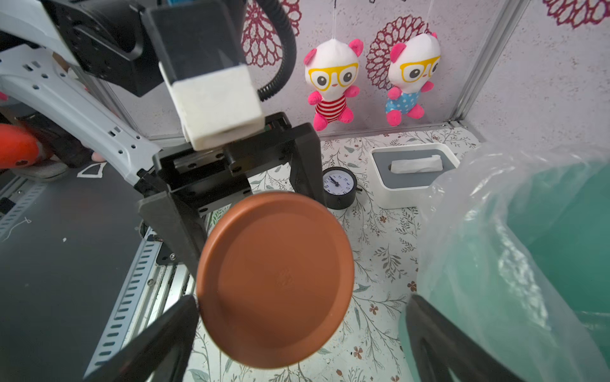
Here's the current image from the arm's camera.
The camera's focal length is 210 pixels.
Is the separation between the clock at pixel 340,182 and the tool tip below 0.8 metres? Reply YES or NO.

YES

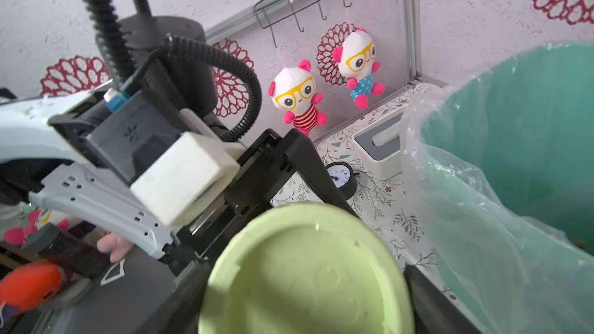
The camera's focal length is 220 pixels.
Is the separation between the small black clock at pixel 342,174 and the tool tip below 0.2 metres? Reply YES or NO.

NO

